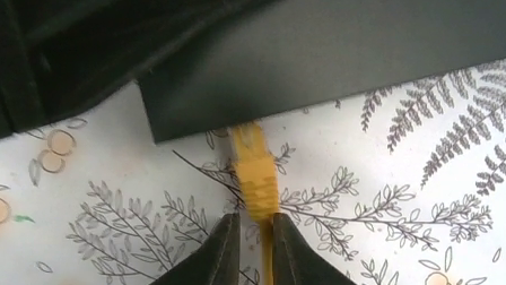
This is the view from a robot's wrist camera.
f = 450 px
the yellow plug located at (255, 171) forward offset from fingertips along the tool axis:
0.012 meters
